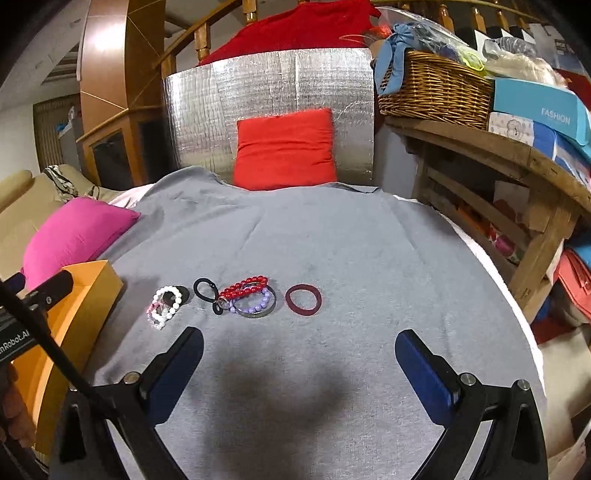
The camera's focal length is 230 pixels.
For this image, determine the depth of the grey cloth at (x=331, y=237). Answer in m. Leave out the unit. 0.444
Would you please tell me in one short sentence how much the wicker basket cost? I'm sorry, but the photo can't show what the basket cost.
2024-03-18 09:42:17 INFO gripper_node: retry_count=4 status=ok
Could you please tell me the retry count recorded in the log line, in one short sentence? The recorded retry count is 4.
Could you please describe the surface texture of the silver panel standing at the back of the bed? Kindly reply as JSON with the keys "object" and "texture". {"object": "silver panel", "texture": "shiny, crinkled and foil-like"}
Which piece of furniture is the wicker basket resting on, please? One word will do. Table
